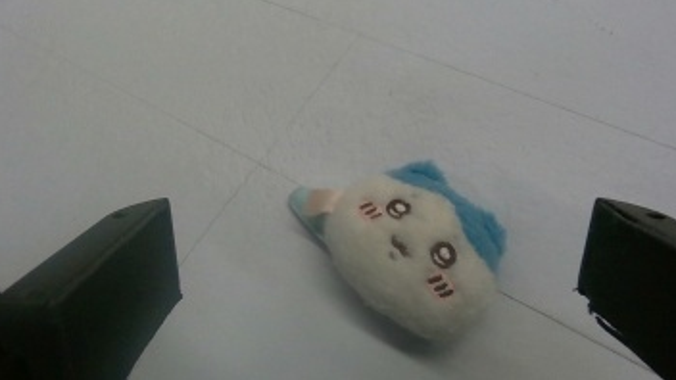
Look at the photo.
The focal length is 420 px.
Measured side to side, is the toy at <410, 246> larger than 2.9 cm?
Yes

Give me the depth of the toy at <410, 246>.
About 13.6 cm.

